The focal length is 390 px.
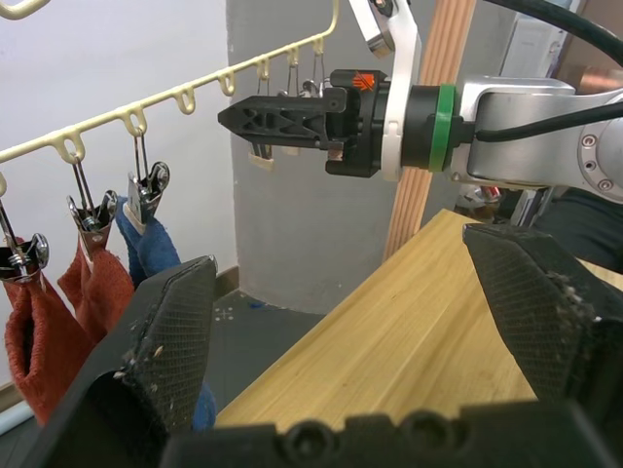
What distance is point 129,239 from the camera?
0.20 meters

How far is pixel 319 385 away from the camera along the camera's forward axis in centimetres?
33.8

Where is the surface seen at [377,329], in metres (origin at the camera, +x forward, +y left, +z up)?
(0.394, -0.066, -0.098)

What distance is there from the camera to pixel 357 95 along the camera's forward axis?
207 millimetres

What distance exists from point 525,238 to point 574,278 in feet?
0.05

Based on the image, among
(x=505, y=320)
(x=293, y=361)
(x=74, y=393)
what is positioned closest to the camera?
(x=74, y=393)

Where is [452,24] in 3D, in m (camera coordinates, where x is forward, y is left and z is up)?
(0.429, -0.157, 0.236)

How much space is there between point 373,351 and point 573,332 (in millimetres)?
323

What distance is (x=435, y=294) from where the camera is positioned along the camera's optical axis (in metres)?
0.44

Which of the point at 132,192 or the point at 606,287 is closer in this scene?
the point at 606,287

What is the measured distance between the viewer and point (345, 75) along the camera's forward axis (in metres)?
0.21

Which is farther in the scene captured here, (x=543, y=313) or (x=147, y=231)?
(x=147, y=231)

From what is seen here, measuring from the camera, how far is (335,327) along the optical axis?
1.290 ft

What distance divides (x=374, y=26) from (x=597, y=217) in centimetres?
91.3

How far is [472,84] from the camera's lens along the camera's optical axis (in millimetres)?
200

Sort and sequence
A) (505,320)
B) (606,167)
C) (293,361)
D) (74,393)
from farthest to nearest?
(293,361) → (606,167) → (505,320) → (74,393)

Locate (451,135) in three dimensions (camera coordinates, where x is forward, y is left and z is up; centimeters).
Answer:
(20.4, -7.4, 5.3)

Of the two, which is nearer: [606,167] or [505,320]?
[505,320]

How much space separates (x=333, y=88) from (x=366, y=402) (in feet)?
0.84

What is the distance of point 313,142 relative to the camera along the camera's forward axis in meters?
0.22

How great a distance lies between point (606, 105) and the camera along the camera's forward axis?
0.17 m

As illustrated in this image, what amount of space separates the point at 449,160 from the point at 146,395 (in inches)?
7.65

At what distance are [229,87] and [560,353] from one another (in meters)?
0.24
